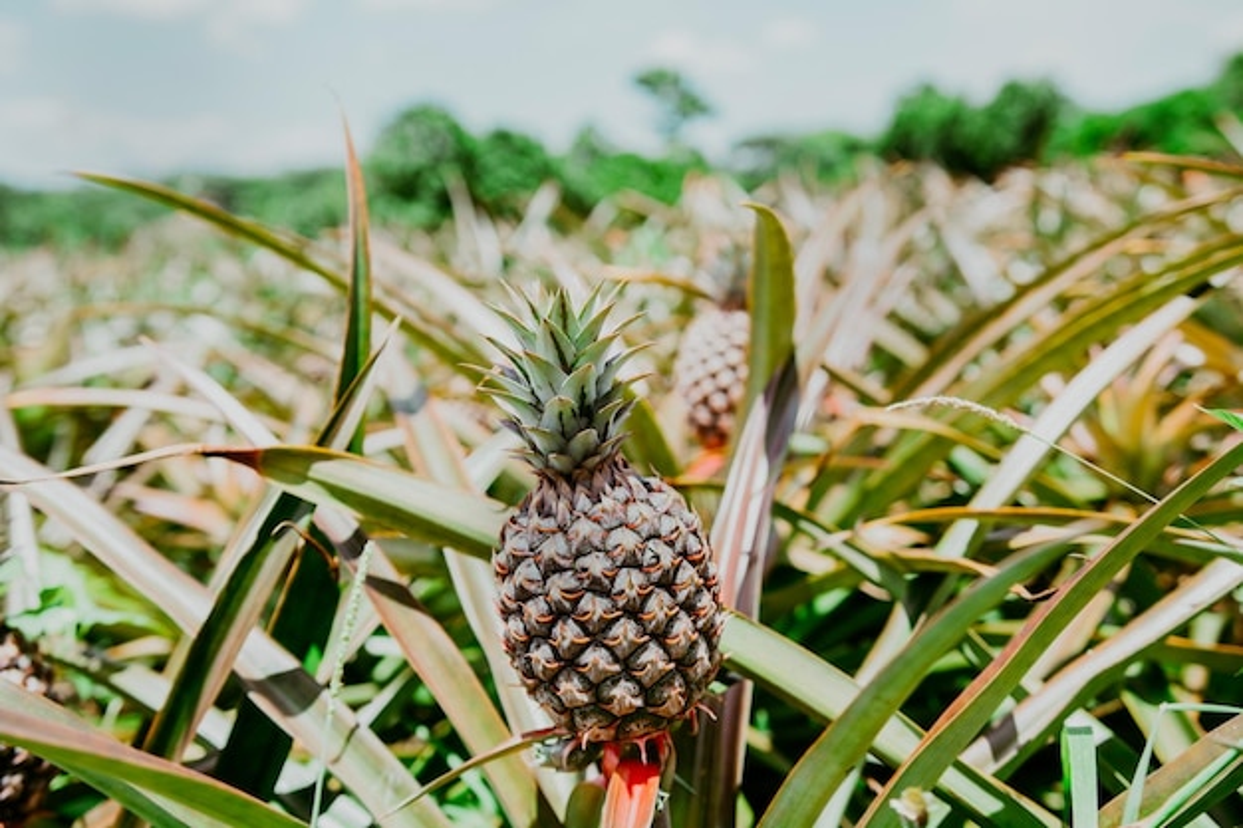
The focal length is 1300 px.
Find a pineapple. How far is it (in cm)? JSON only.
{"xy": [596, 545], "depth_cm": 68.5}
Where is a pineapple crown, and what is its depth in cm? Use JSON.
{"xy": [562, 382], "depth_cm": 70.0}
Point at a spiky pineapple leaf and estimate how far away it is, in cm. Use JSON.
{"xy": [358, 286], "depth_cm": 89.7}
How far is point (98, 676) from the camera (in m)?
0.886
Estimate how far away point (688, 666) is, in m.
0.695
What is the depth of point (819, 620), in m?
1.046
